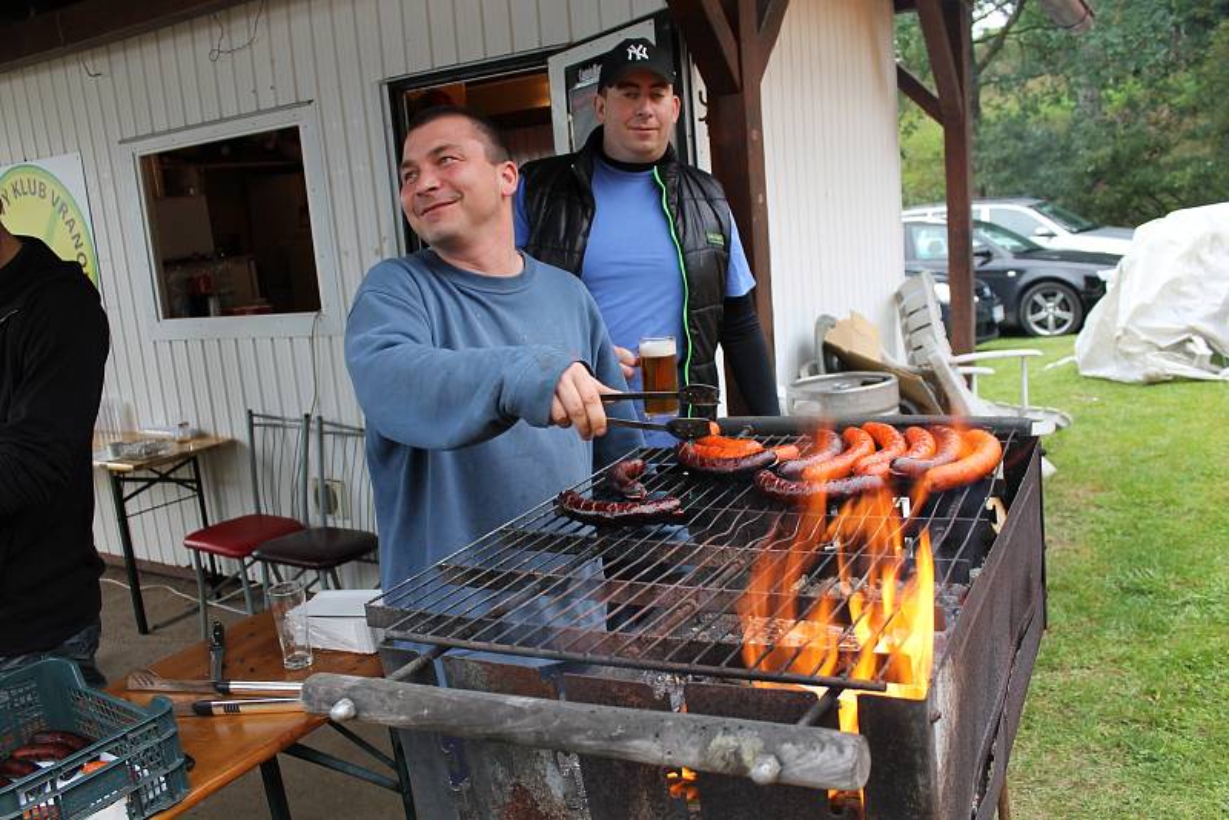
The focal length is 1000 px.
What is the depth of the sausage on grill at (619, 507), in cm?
216.8
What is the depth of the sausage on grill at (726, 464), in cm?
248.6
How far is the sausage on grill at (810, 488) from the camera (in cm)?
221.9
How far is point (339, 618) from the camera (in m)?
3.158
